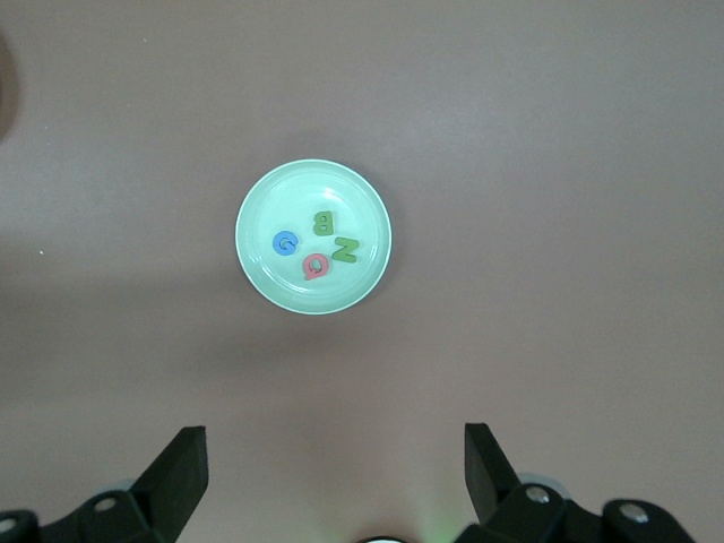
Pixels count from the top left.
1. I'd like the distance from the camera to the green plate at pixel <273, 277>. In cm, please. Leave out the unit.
58.1
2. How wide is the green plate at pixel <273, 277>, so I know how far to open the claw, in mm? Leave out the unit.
199
